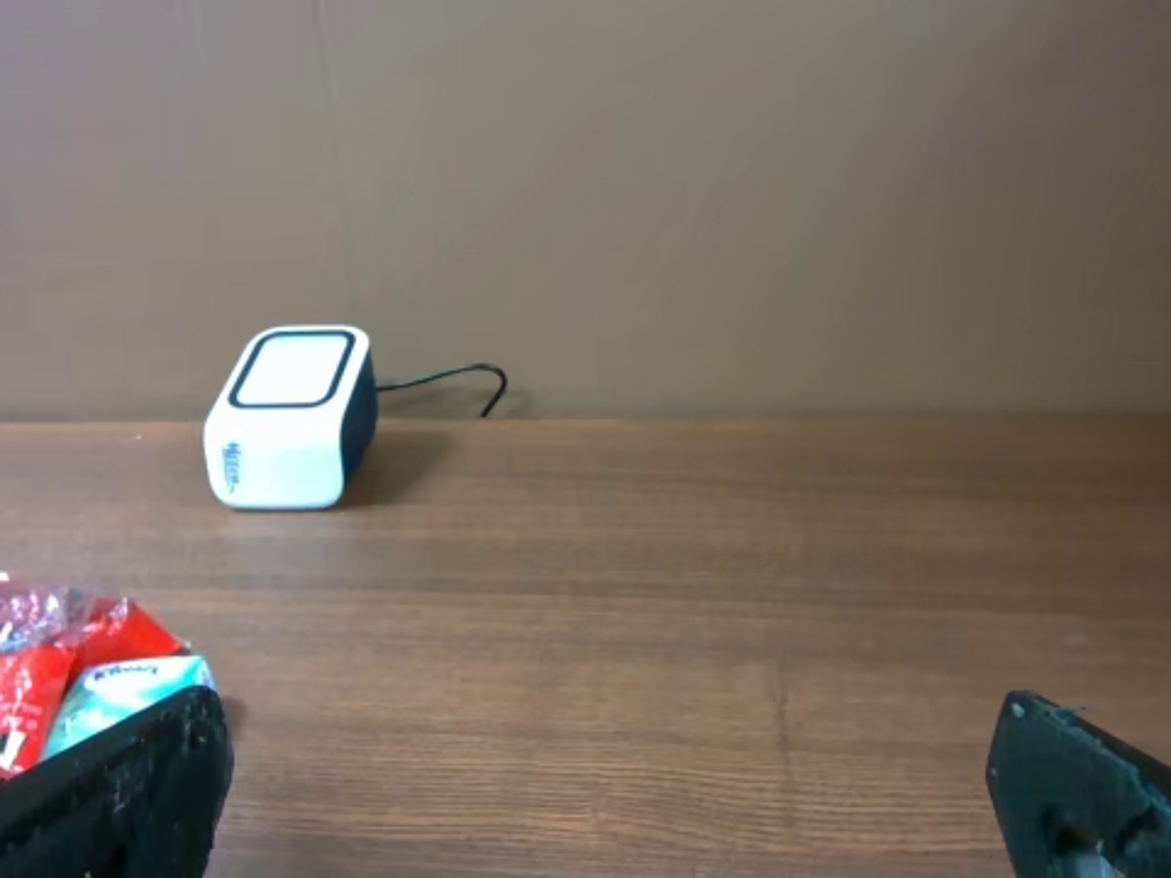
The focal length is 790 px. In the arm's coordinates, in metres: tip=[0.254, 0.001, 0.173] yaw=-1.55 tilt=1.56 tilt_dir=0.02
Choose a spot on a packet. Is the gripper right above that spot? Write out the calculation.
Packet: pixel (120, 686)
Where the gripper would land: below the image
Gap right in the image ~ -0.201 m
Gap up in the image ~ 0.172 m
Image right, in the arm's axes = (cos(yaw), sin(yaw)) = (cos(-1.55), sin(-1.55)) = (0.021, -1.000)
Image up, in the arm's axes = (-sin(yaw), cos(yaw)) = (1.000, 0.021)
Move = gap right * image right + gap up * image up = -0.201 * (0.021, -1.000) + 0.172 * (1.000, 0.021) = (0.168, 0.205) m
Target = tip + move = (0.254, 0.001) + (0.168, 0.205) = (0.422, 0.206) m
Length of the move = sqrt(0.168**2 + 0.205**2) = 0.265 m
Lined up (within 0.02 m)? 0.265 >= 0.02, so no
